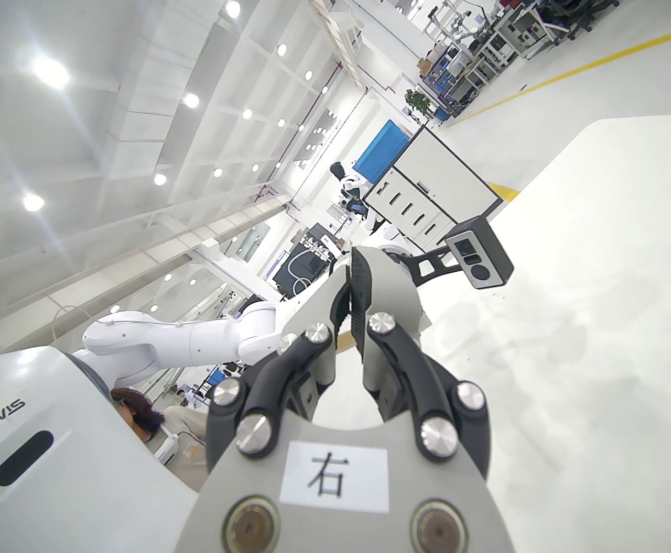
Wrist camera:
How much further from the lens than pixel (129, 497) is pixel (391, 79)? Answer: by 5.11 metres
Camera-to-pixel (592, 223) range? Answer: 0.32 metres.
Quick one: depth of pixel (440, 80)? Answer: 4.74 metres or so.
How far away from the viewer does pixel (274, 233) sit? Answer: I'd say 5.78 metres.
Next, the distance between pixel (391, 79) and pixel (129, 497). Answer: Best guess: 6.92 metres.
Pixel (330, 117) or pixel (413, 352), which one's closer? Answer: The closer one is pixel (413, 352).
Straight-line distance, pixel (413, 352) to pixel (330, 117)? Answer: My estimate is 6.68 metres.
